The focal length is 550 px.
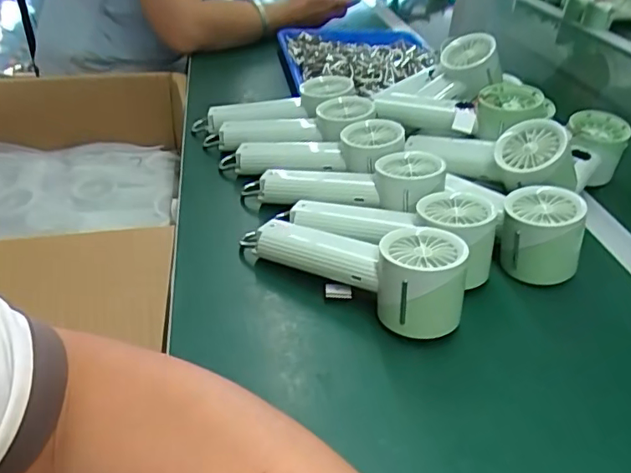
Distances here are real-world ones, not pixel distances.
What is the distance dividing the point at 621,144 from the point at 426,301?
35.4 cm

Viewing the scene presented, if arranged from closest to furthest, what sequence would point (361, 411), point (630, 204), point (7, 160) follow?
point (361, 411) → point (7, 160) → point (630, 204)

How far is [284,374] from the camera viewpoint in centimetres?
37.1

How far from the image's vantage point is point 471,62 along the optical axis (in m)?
0.613

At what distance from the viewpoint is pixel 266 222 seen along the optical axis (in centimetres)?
46.7

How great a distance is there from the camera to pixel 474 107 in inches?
22.03

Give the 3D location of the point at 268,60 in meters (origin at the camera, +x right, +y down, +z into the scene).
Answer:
(-0.078, -0.292, 0.905)

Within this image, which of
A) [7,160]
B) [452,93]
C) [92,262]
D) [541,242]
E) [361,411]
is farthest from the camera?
[7,160]

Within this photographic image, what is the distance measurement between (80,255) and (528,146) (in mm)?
435

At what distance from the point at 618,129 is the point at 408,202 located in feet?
0.942

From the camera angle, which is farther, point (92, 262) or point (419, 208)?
point (92, 262)

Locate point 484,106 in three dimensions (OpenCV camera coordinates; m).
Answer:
(0.169, -0.130, 0.546)

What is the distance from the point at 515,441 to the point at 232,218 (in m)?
0.311

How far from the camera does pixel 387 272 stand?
39.1cm

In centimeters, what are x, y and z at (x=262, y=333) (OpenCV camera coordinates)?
(-4.0, 7.3, 40.7)

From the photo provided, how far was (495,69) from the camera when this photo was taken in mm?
619

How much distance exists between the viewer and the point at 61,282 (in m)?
0.556

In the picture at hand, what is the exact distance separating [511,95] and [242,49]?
49.5 cm

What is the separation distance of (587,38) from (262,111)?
94.8 centimetres

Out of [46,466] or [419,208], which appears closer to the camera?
[46,466]

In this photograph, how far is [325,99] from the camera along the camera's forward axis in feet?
1.994

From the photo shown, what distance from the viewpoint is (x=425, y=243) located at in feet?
1.323

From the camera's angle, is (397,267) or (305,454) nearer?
(305,454)
